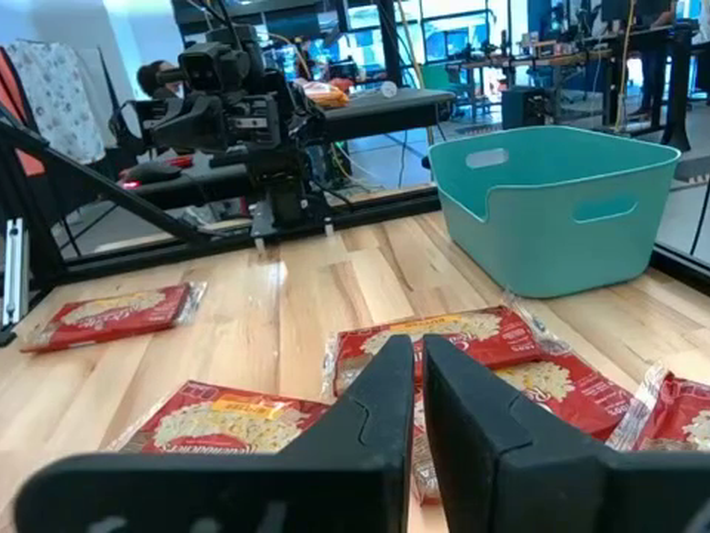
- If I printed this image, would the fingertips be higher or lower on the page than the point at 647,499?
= higher
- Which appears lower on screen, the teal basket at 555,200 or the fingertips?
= the fingertips
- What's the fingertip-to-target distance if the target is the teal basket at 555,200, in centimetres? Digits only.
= 34
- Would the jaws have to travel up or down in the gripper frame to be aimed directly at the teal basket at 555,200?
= down
